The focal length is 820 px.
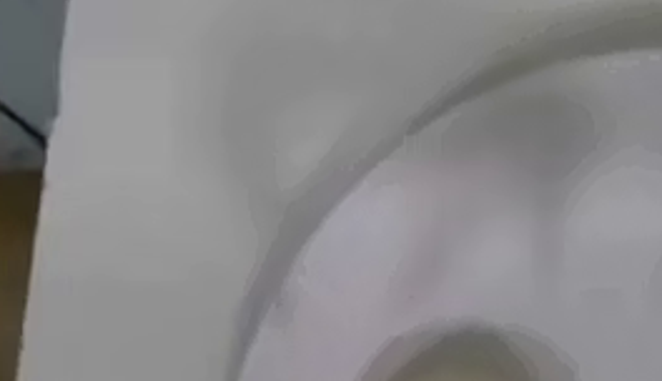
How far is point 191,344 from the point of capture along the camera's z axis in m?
0.305

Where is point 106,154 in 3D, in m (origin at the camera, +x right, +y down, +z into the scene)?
(-0.082, -0.013, 0.317)

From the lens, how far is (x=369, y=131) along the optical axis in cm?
30.7

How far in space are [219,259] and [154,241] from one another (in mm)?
25

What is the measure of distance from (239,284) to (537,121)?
4.82 inches

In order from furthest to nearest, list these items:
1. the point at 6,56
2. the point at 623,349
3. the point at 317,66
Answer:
the point at 6,56 > the point at 317,66 > the point at 623,349

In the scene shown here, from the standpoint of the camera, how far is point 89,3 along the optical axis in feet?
1.062

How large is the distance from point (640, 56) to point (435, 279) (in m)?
0.102

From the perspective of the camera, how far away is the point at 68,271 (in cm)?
31.3

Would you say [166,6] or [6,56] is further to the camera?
[6,56]

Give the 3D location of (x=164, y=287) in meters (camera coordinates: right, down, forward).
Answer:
(-0.061, 0.036, 0.309)

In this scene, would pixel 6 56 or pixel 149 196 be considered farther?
pixel 6 56

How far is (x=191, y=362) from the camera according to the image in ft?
1.000

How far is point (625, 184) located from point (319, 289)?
0.113 m

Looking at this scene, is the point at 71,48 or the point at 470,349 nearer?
the point at 470,349

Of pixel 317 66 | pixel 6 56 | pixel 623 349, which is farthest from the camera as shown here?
pixel 6 56

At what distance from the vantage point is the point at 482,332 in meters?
0.286

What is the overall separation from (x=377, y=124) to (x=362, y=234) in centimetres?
4.9

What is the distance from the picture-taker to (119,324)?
0.309 m

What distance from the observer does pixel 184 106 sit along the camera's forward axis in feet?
1.036

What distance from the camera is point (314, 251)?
0.277 metres

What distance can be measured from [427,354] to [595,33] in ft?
0.436

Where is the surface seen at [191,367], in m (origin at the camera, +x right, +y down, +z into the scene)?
(-0.051, 0.066, 0.304)
